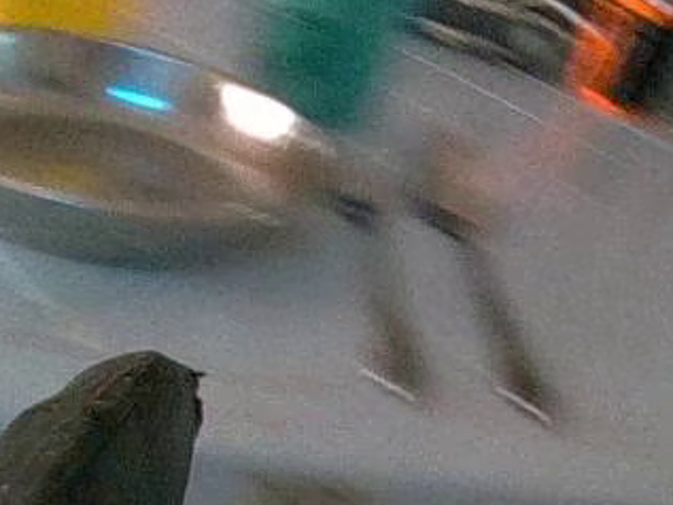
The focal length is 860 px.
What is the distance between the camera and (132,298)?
27.4cm

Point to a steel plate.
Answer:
[60,151]

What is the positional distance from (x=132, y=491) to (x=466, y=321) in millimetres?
255

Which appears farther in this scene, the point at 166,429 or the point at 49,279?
the point at 49,279

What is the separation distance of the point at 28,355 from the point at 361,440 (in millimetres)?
95

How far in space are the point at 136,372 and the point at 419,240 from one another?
294 millimetres

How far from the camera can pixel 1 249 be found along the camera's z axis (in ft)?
0.911

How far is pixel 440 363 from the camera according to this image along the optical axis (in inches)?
11.55

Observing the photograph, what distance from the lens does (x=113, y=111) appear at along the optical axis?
374 millimetres

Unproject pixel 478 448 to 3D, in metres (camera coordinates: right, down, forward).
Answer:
(0.044, 0.060, 0.257)

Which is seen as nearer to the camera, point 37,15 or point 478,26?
point 37,15

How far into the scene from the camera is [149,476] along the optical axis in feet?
0.278

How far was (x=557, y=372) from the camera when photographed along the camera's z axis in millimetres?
310

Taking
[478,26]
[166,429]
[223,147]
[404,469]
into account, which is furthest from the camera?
[478,26]

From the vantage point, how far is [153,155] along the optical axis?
14.29 inches

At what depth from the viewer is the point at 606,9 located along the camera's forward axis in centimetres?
79.8

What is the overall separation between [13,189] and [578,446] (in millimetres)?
192

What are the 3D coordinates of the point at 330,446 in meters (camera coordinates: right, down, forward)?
(-0.002, 0.055, 0.239)
